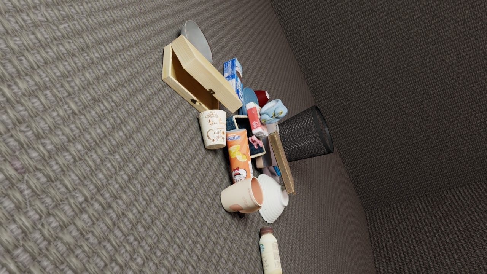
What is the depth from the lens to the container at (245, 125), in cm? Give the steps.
Edge pixels: (232, 115), (256, 157)
Real size across the line of sight ≈ 15.9 cm
Size in pixels = √((256 − 232)² + (157 − 115)²) = 48 px
Focal length ≈ 350 px
Distance from the camera = focal length × real size ÷ size in pixels = 350 × 15.9 ÷ 48 = 115.9 cm
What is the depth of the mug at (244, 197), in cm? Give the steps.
Edge pixels: (220, 196), (263, 196)
Real size across the line of sight ≈ 12.1 cm
Size in pixels = 263 − 220 = 43 px
Distance from the camera = focal length × real size ÷ size in pixels = 350 × 12.1 ÷ 43 = 98.5 cm
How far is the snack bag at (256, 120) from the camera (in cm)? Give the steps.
Edge pixels: (250, 102), (262, 138)
Real size across the line of sight ≈ 13.0 cm
Size in pixels = √((262 − 250)² + (138 − 102)²) = 38 px
Distance from the camera = focal length × real size ÷ size in pixels = 350 × 13.0 ÷ 38 = 119.7 cm
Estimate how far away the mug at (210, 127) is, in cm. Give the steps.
Edge pixels: (211, 109), (211, 149)
Real size across the line of sight ≈ 11.7 cm
Size in pixels = 149 − 109 = 40 px
Distance from the camera = focal length × real size ÷ size in pixels = 350 × 11.7 ÷ 40 = 102.4 cm
